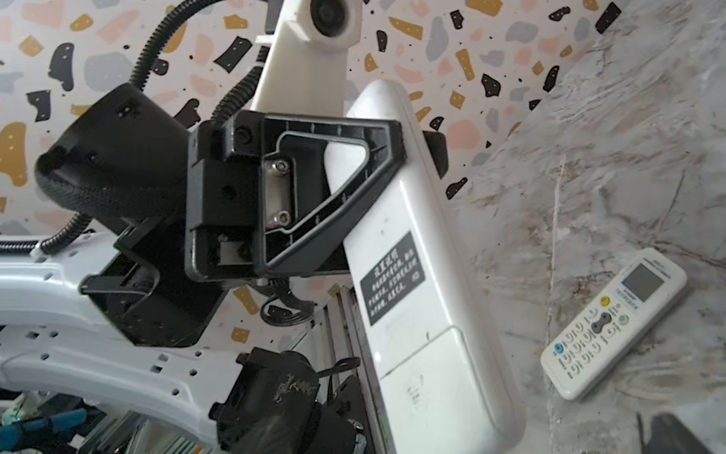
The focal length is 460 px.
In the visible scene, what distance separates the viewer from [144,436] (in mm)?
1084

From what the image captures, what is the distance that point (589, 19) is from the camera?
2.360ft

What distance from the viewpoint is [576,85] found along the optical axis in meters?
0.629

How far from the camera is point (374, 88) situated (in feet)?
0.592

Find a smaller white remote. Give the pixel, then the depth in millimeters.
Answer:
(612, 322), 335 millimeters

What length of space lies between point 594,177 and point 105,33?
25.34 inches

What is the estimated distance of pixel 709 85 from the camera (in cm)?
41.9

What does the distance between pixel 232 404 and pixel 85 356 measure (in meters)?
0.127

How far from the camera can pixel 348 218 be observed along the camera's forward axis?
0.599ft

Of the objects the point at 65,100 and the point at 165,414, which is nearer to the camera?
the point at 165,414

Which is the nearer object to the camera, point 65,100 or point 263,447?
point 263,447

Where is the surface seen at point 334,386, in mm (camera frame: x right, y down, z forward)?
(-27, 187, 630)

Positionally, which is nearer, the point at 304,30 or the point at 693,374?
the point at 304,30

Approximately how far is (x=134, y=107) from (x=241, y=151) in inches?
3.79

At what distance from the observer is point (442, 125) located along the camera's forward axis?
754mm

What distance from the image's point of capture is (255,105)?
0.769ft

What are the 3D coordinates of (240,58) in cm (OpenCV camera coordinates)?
(-16.7, -22.8, 69.2)

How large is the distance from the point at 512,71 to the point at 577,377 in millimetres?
548

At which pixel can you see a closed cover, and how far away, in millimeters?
[438,374], 144 millimeters
